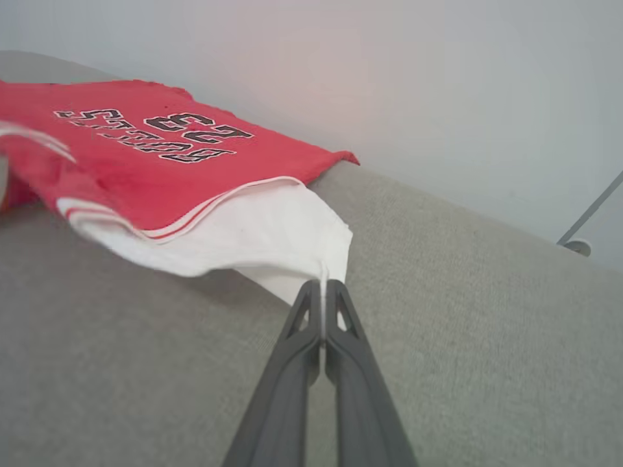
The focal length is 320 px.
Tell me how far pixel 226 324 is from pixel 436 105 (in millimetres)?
409

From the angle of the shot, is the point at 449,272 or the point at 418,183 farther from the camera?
the point at 418,183

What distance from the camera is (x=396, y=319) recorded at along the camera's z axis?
22.0cm

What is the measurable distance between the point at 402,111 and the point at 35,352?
478mm

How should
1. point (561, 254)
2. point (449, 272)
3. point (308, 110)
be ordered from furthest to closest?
point (308, 110)
point (561, 254)
point (449, 272)

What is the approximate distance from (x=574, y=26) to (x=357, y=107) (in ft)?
0.892

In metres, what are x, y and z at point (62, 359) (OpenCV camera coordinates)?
(-0.135, 0.068, 0.175)

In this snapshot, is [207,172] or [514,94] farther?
[514,94]

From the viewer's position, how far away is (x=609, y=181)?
16.33 inches

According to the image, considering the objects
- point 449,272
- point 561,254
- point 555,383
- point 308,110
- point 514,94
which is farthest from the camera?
point 308,110

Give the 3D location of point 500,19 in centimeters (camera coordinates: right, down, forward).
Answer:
(21.8, -24.7, 35.8)

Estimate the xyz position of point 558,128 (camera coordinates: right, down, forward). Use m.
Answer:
(0.319, -0.136, 0.401)

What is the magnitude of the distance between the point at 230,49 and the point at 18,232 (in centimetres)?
42.4

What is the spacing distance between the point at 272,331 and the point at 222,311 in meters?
0.035

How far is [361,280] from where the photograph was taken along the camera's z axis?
23.8cm

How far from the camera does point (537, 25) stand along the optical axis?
1.139ft

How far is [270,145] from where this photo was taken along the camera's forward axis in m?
0.358

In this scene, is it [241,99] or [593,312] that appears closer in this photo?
[593,312]

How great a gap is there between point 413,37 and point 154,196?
370mm

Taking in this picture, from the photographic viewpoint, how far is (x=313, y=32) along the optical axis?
45.1 cm

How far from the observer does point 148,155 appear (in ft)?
0.954

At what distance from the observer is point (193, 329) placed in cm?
19.4

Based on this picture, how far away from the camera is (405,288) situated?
24.1 cm
